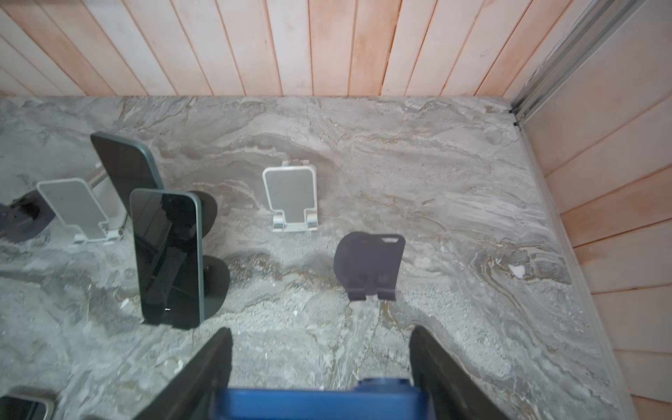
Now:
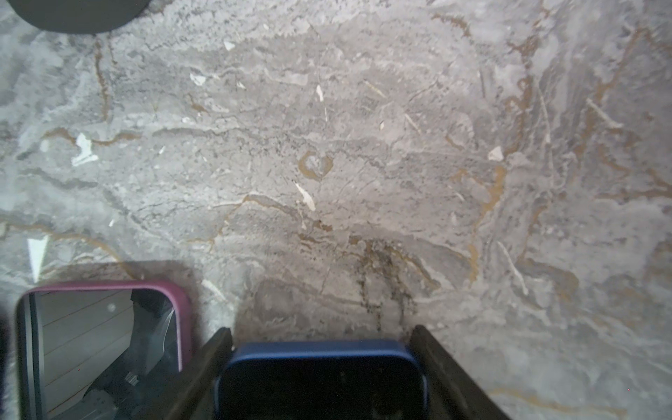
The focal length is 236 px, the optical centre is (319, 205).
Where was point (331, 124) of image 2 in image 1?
[268, 368]
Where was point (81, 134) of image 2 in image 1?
[180, 359]
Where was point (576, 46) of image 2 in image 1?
[349, 350]
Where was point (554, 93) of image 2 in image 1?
[341, 367]
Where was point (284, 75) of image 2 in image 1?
[255, 346]
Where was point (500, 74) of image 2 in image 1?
[325, 357]
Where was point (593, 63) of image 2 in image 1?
[354, 357]
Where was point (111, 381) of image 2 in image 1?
out of view
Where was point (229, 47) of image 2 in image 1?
[239, 333]
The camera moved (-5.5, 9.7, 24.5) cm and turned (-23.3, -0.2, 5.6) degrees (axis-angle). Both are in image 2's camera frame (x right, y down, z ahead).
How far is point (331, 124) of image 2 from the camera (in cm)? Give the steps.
Match in image 1: (268, 368)
Lens distortion: small, but non-square pixels can throw off triangulation
Depth ≈ 10.1 cm
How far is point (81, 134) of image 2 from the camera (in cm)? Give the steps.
Match in image 1: (180, 359)
Lens distortion: small, but non-square pixels can throw off triangulation
Depth ≈ 10.7 cm
